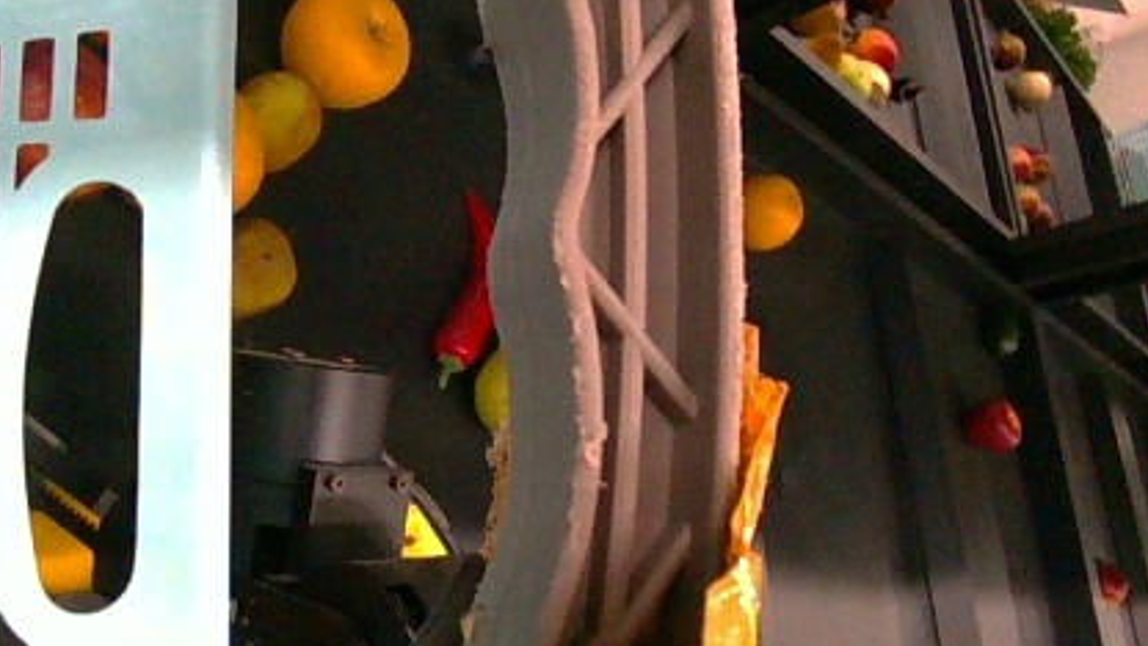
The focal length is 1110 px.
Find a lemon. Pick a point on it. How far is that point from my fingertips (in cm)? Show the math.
Where the fingertips would meet: at (570, 595), depth ≈ 10.2 cm
Lemon: at (263, 266), depth ≈ 60.7 cm
Ahead = object depth - fingertip depth = 60.7 - 10.2 = 50.5 cm
Right of the fingertips ≈ -12.5 cm
Down from the fingertips ≈ -7.5 cm
Distance = √(ahead² + right² + down²) = √(50.5² + (-12.5)² + (-7.5)²) = 52.6 cm
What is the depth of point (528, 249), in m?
0.07
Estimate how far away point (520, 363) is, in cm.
7.2
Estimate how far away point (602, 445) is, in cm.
6.9
